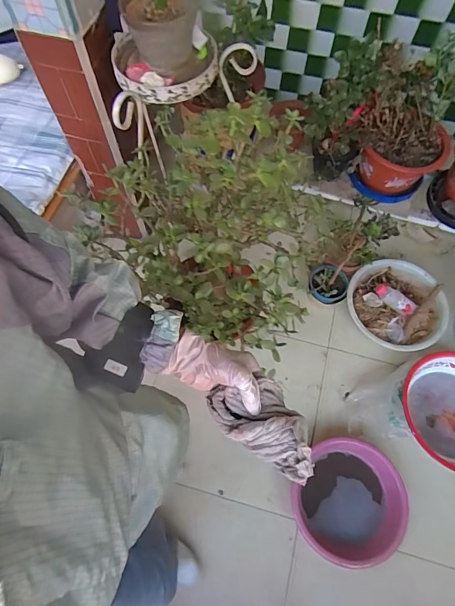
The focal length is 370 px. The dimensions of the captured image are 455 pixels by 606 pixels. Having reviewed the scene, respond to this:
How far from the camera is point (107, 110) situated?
105.3 cm

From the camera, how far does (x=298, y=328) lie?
56.30 inches

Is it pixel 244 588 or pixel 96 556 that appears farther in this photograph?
pixel 244 588

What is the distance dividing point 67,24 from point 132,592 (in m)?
1.15

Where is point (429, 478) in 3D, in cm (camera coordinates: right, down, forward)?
(70.7, 61.3, 128.6)

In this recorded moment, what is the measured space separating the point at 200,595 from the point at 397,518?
0.64 m

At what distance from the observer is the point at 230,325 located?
864 millimetres

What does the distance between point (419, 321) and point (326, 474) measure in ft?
2.10

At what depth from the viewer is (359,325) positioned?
4.549 feet

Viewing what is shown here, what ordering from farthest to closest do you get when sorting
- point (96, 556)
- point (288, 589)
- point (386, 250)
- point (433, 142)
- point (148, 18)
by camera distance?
point (386, 250)
point (433, 142)
point (288, 589)
point (148, 18)
point (96, 556)

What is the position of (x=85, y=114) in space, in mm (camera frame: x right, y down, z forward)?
(-406, -540, 1054)

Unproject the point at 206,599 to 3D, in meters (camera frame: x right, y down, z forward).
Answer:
(-0.064, 0.897, 1.110)

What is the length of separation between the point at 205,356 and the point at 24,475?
0.25 meters

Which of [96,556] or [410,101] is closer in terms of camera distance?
[96,556]

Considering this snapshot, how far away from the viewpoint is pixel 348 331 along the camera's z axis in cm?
139.3

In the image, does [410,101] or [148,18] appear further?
[410,101]

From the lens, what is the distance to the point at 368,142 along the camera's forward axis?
47.19 inches

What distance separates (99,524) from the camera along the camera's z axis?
29.1 centimetres

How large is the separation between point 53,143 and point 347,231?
1.11m

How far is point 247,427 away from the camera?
43.0cm

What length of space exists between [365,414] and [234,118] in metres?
1.04

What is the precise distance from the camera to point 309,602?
1.09 metres

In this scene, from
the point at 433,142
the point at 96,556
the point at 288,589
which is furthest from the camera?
the point at 433,142
